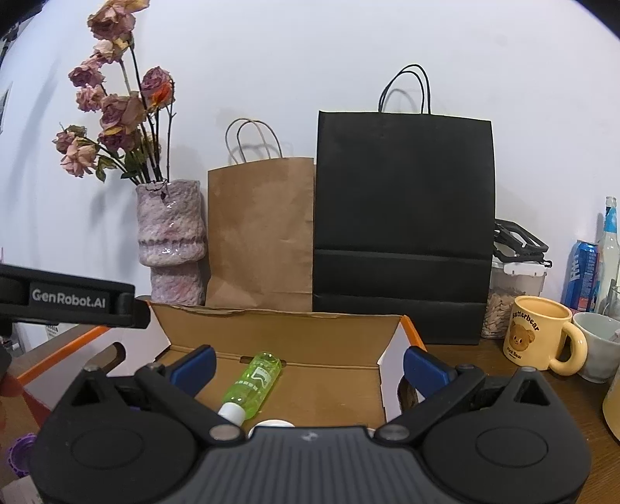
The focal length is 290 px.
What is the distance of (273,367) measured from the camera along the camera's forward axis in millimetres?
293

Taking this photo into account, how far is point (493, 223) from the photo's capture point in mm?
333

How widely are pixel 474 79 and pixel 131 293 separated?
0.594 meters

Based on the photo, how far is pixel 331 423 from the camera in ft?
0.788

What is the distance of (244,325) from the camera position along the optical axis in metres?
0.338

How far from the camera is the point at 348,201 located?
37.9cm

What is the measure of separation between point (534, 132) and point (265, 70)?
0.535 metres

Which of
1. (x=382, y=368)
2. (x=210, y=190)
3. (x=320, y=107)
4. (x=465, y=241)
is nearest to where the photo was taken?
(x=382, y=368)

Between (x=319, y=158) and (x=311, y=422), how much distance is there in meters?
0.328

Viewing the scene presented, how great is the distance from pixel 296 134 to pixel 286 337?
14.05 inches

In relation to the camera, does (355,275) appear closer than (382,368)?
No

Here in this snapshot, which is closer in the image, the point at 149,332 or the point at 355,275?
the point at 149,332

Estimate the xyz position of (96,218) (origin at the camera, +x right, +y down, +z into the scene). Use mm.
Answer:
(-602, -173, 627)

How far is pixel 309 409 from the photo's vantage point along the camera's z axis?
0.262m

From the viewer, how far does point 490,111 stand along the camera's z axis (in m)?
0.382

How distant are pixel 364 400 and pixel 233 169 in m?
0.418

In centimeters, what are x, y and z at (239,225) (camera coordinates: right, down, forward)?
(-12.2, -9.4, 47.3)

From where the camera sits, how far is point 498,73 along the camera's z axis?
1.152 feet

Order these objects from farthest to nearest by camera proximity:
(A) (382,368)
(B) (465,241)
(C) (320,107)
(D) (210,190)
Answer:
(D) (210,190) > (C) (320,107) > (B) (465,241) > (A) (382,368)

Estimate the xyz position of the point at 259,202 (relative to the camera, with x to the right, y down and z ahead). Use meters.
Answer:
(-0.084, -0.126, 0.455)

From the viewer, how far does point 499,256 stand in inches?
13.42

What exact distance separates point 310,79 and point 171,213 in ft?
1.143

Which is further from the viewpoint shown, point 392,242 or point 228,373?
point 392,242
